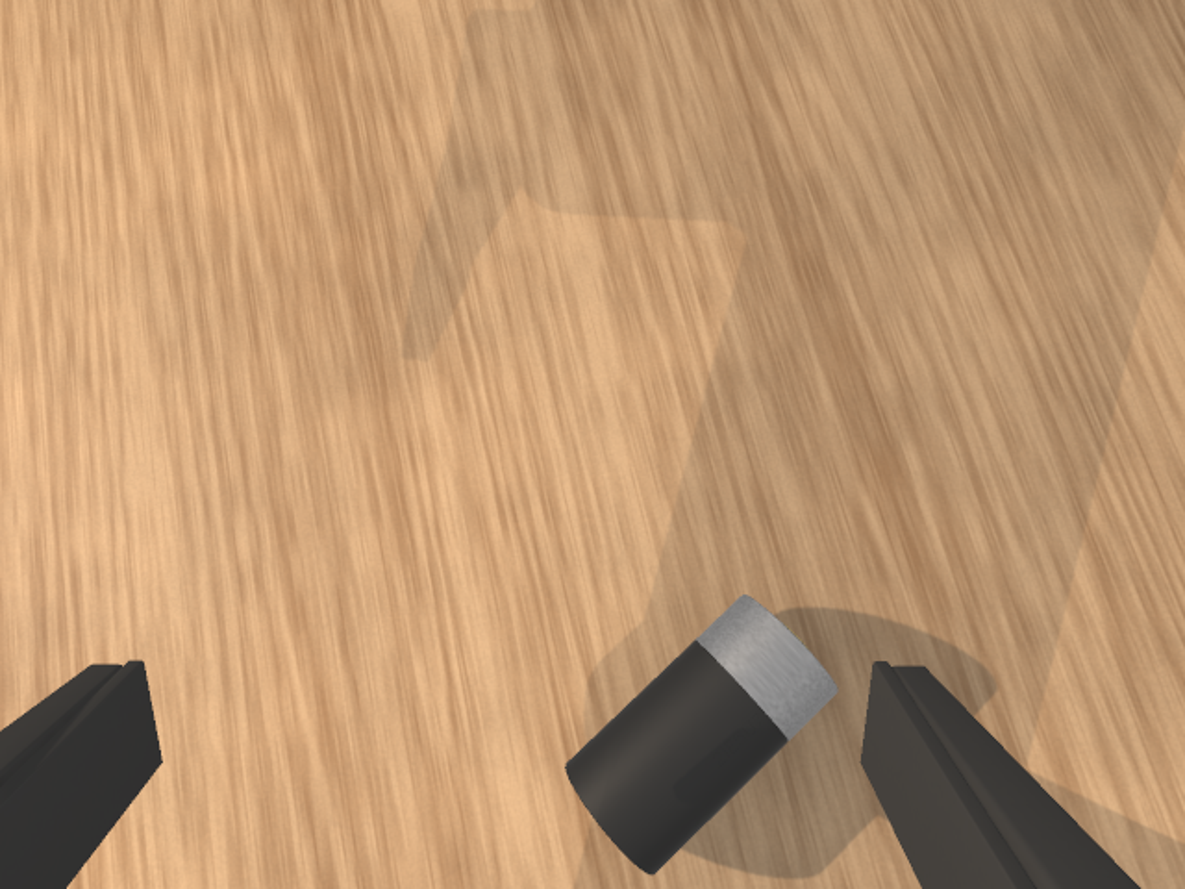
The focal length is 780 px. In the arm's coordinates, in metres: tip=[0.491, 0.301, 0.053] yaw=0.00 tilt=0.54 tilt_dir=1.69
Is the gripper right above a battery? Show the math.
Battery: pixel (698, 732)
Where the gripper would land: (564, 679)
Offset right in the picture ~ 0.028 m
Offset up in the picture ~ -0.008 m
Picture right, in the arm's axes = (cos(yaw), sin(yaw)) = (cos(0.00), sin(0.00)) = (1.000, 0.000)
Picture up, in the arm's axes = (-sin(yaw), cos(yaw)) = (0.000, 1.000)
Move = offset right * picture right + offset up * picture up = 0.028 * (1.000, 0.000) + (-0.008) * (0.000, 1.000) = (0.028, -0.008) m
Goal = tip + move = (0.491, 0.301) + (0.028, -0.008) = (0.519, 0.293) m
Length of the move = sqrt(0.028**2 + (-0.008)**2) = 0.029 m
Lined up (within 0.02 m)? 0.029 >= 0.02, so no
